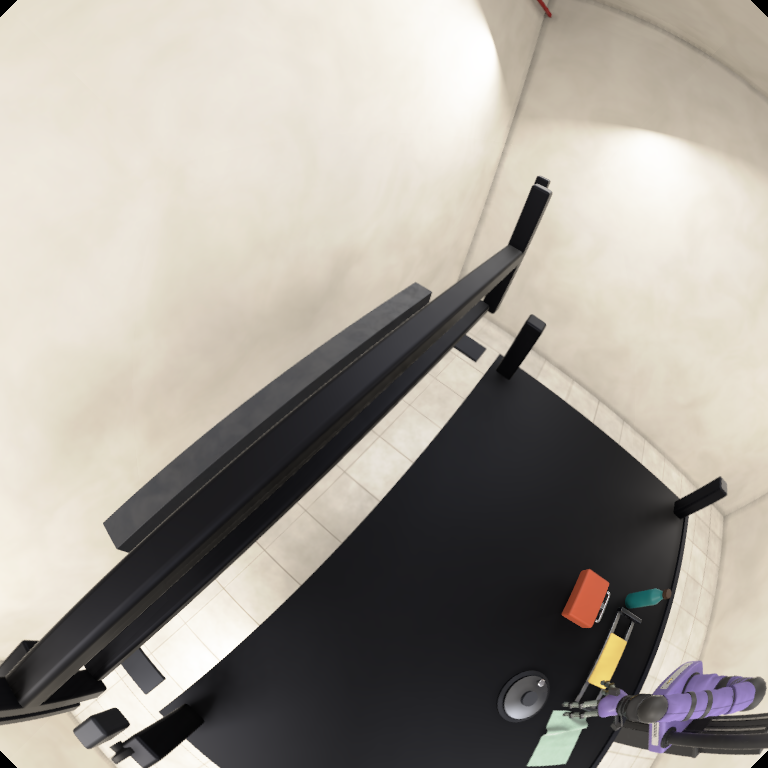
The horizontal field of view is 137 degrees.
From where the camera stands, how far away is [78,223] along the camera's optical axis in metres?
0.372

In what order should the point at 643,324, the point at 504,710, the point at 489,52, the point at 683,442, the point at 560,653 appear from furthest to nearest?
1. the point at 683,442
2. the point at 643,324
3. the point at 489,52
4. the point at 560,653
5. the point at 504,710

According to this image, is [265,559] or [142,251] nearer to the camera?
[142,251]

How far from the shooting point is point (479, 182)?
172.4cm

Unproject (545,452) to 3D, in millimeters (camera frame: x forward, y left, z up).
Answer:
(1006, -565, -240)

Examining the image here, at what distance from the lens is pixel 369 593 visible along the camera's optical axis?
2.241ft

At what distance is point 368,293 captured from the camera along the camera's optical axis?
5.120ft

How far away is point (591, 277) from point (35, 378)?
2755mm

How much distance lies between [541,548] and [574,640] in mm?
339

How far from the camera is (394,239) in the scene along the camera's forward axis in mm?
1425

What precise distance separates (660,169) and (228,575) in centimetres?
323.3

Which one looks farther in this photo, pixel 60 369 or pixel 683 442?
pixel 683 442

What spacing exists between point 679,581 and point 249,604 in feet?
9.699

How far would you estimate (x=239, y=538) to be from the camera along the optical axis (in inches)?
21.08

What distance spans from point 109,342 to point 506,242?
2.399m

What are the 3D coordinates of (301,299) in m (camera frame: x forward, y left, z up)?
(1.172, 0.317, 0.324)

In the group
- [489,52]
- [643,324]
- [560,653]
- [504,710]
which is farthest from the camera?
[643,324]

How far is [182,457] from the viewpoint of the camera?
0.429m

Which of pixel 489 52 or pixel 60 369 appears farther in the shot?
pixel 489 52

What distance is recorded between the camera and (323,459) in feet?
2.194

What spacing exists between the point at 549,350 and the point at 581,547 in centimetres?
192.8

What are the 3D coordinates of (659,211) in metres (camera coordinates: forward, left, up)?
(1.227, -1.674, 1.048)

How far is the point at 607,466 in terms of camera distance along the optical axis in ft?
3.291
